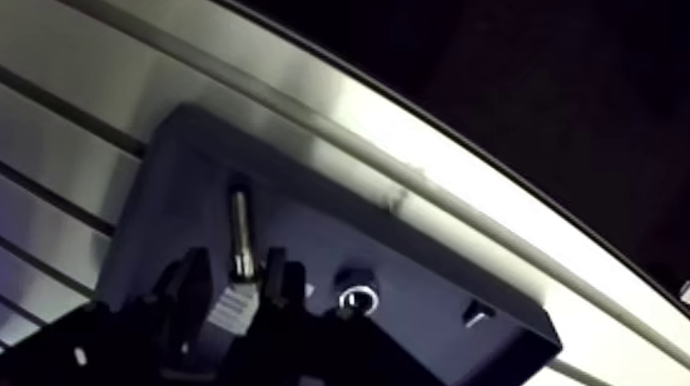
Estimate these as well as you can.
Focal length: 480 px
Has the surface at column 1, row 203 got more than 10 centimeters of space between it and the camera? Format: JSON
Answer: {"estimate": true}
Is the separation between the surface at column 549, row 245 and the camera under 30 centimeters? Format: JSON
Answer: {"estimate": true}
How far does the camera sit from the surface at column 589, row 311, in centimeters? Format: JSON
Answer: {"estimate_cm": 24.3}
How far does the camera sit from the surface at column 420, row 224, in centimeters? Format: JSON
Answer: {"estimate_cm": 21.7}
